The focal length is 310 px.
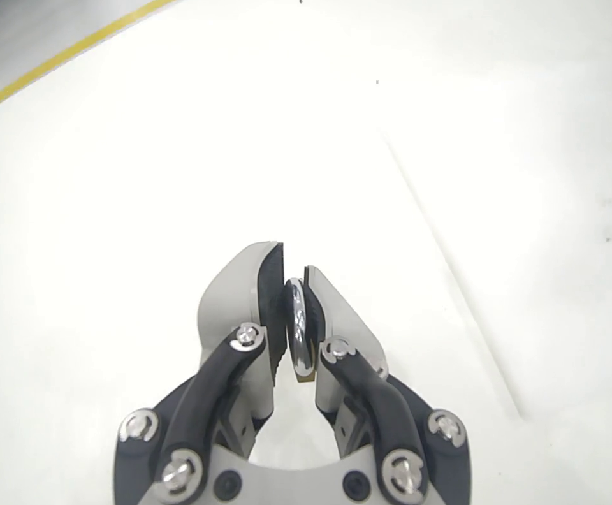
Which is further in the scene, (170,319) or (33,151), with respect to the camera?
(33,151)

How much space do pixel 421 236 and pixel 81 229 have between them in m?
0.23

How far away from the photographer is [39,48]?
149.4 centimetres

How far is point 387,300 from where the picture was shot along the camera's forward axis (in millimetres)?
175

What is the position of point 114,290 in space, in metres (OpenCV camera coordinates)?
(-0.125, 0.024, 0.192)

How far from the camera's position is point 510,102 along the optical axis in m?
0.21

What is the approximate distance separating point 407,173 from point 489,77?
10.1 centimetres

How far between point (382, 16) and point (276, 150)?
14.8cm

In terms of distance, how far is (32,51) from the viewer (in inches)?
58.69

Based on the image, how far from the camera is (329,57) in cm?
24.1

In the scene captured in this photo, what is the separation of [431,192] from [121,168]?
0.718ft

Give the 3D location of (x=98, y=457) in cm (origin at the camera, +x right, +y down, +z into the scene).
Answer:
(-12.1, 11.9, 15.9)

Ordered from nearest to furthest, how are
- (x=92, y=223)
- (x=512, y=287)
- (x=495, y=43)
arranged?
(x=512, y=287) < (x=92, y=223) < (x=495, y=43)

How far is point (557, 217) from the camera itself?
7.17 inches

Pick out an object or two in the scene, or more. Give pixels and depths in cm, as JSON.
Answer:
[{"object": "lock", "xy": [298, 334], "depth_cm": 9.8}]

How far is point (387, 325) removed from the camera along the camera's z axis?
0.560ft

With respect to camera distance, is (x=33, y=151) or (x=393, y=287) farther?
(x=33, y=151)

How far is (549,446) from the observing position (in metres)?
0.14
